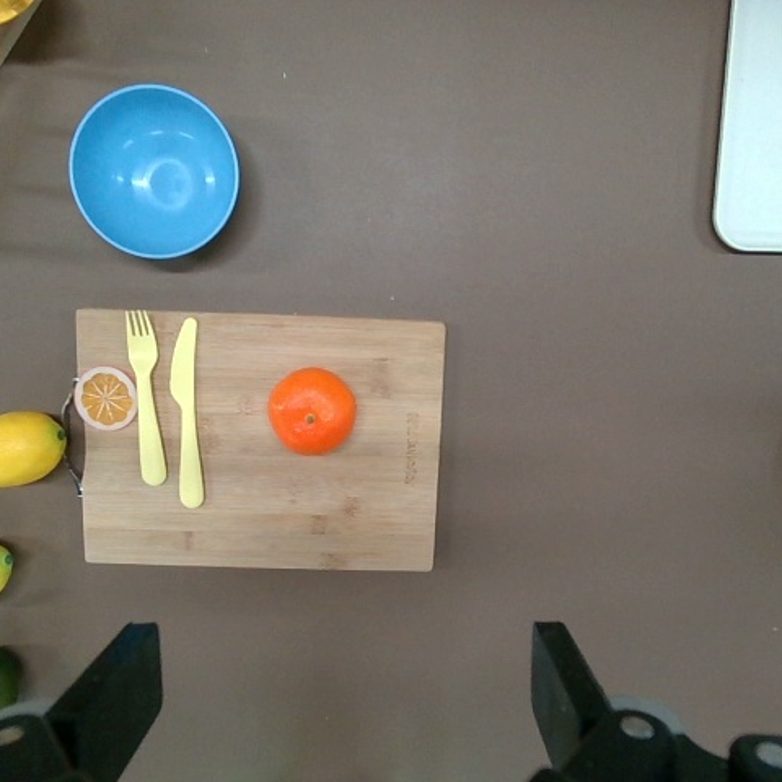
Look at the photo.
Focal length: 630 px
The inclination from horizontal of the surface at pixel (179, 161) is 9 deg.
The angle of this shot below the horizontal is 82 deg.
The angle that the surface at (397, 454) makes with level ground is 1 deg.
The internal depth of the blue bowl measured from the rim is 4 centimeters.
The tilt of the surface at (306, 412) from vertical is 84 deg.
